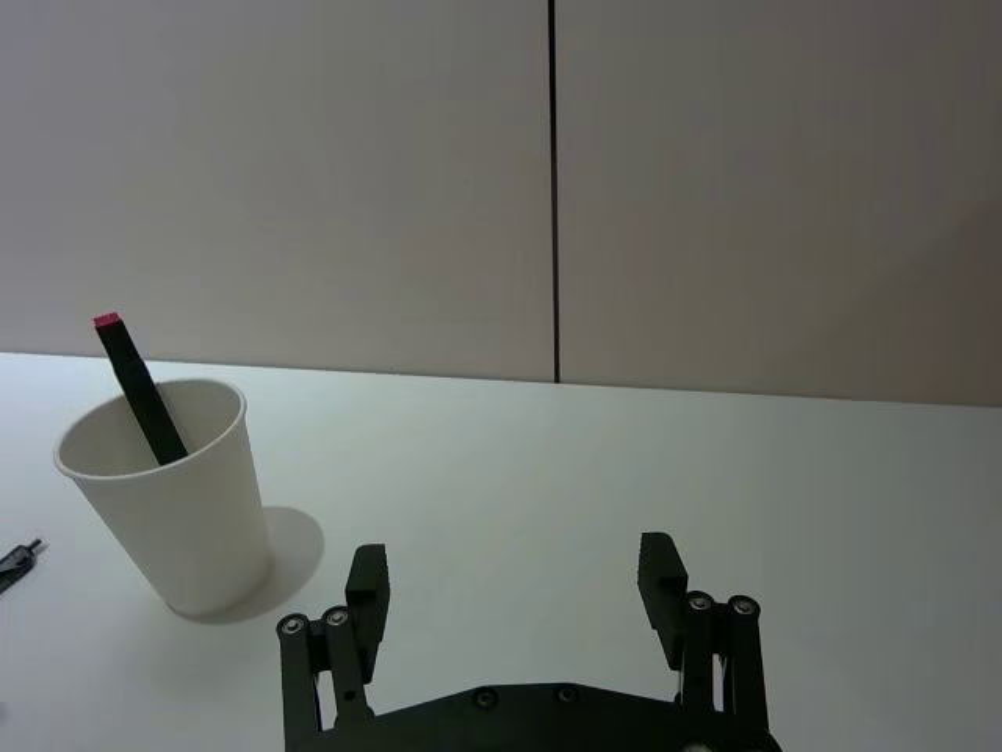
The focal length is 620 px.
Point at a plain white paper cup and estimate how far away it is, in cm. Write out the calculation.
Location: (185, 517)
Opposite edges: (119, 542), (248, 438)
Apparent span = √((248 − 119)² + (542 − 438)²) = 166 px
True span ≈ 8.0 cm
Depth = focal length × true span / apparent span = 620 × 8.0 / 166 = 29.9 cm
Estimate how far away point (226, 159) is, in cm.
48.5
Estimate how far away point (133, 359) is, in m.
0.327
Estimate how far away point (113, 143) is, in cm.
49.5
